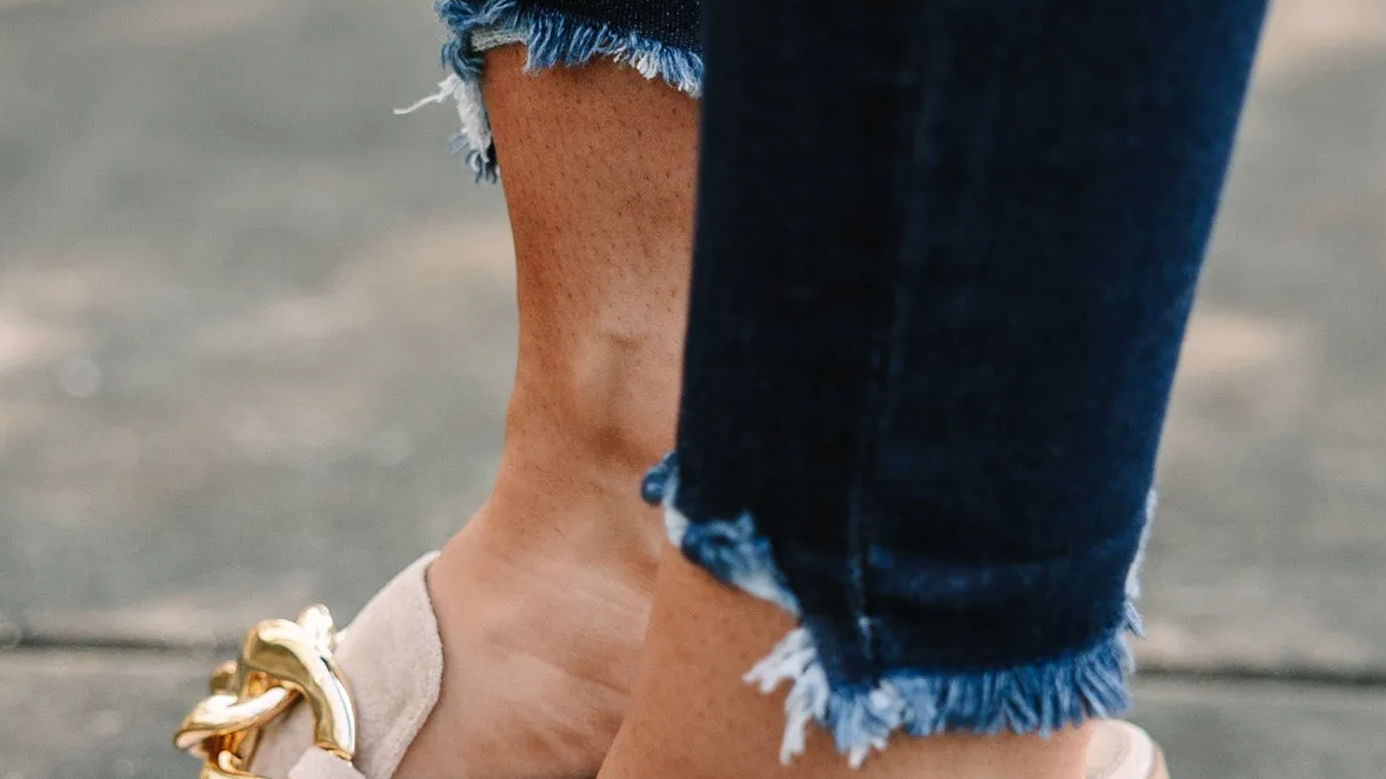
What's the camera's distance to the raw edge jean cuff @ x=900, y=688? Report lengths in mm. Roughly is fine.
910
